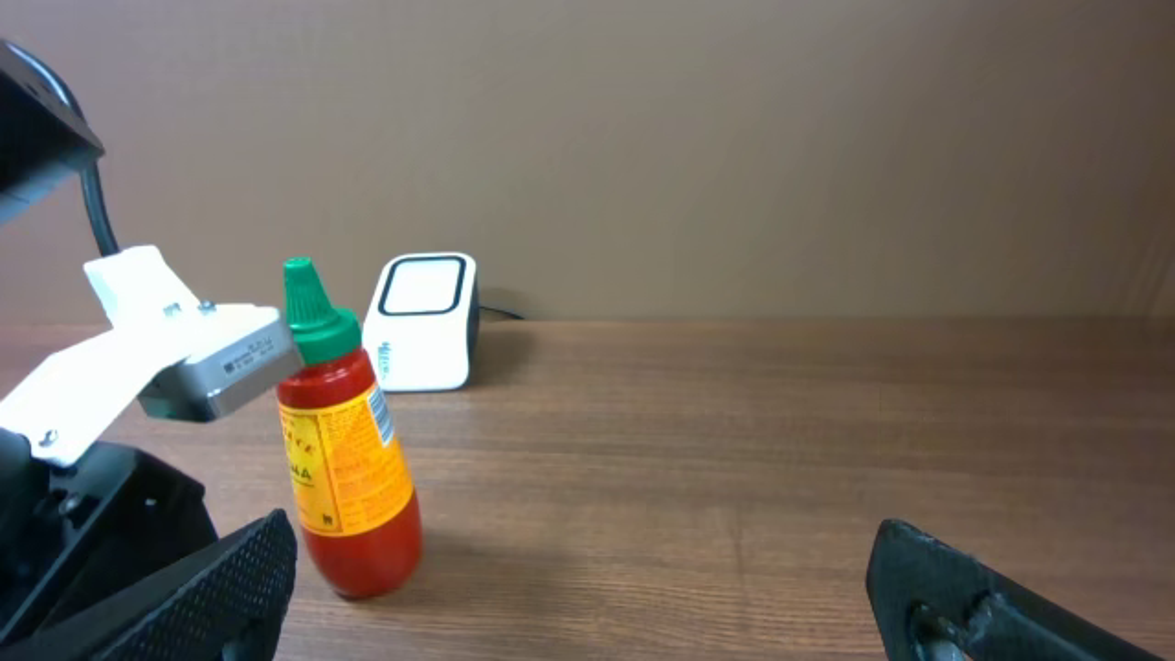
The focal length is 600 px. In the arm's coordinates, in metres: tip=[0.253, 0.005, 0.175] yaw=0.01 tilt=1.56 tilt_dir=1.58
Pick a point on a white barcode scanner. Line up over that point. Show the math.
White barcode scanner: pixel (423, 313)
Going straight down, the gripper lands: below the picture
Offset right in the picture ≈ -0.144 m
Offset up in the picture ≈ 0.399 m
Picture right, in the arm's axes = (cos(yaw), sin(yaw)) = (cos(0.01), sin(0.01)) = (1.000, 0.010)
Picture up, in the arm's axes = (-sin(yaw), cos(yaw)) = (-0.010, 1.000)
Move = offset right * picture right + offset up * picture up = -0.144 * (1.000, 0.010) + 0.399 * (-0.010, 1.000) = (-0.148, 0.398) m
Goal = tip + move = (0.253, 0.005) + (-0.148, 0.398) = (0.105, 0.403) m
Distance to move = sqrt((-0.148)^2 + 0.398^2) = 0.425 m
Lined up already (within 0.02 m)? 0.425 >= 0.02, so no
